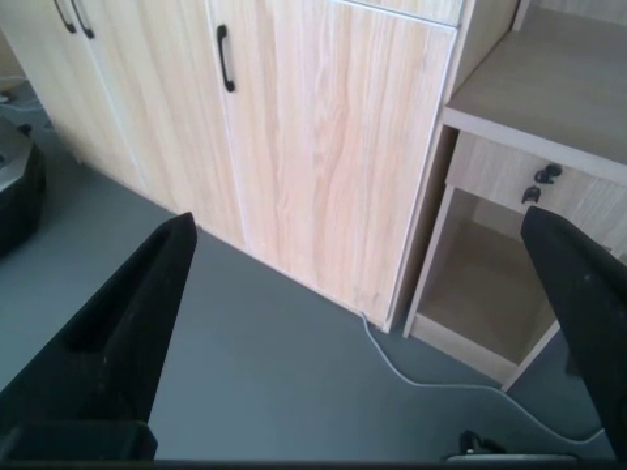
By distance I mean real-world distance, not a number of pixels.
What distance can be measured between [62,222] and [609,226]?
1419mm

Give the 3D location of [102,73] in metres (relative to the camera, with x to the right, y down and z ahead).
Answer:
(-0.505, -0.385, 1.030)

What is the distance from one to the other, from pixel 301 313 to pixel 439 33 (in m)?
0.791

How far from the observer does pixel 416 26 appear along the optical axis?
0.580 meters

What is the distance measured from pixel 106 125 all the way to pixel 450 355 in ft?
3.616

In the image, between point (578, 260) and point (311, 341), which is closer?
point (578, 260)

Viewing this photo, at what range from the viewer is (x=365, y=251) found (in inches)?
36.56

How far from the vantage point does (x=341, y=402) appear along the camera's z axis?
1.011 metres

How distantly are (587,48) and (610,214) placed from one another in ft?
1.092

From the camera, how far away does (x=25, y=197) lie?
1.218 metres

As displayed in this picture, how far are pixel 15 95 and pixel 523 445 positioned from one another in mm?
2127

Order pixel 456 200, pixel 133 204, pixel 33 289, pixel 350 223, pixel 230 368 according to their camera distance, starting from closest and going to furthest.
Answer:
pixel 456 200, pixel 350 223, pixel 230 368, pixel 33 289, pixel 133 204

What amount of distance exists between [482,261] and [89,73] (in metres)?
1.104

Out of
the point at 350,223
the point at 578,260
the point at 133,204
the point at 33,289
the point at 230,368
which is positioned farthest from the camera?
the point at 133,204

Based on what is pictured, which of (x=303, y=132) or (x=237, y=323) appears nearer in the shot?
(x=303, y=132)

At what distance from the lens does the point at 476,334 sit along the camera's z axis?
1001 mm

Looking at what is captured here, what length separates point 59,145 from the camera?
5.142ft

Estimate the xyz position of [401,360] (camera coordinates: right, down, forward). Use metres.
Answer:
(0.222, 0.321, 1.078)

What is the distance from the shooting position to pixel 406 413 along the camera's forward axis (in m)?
0.996

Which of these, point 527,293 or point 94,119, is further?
point 94,119

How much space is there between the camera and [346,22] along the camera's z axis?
0.628 meters

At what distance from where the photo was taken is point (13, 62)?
1703mm

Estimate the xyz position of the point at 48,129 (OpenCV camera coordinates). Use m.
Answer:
(-0.998, -0.396, 1.619)
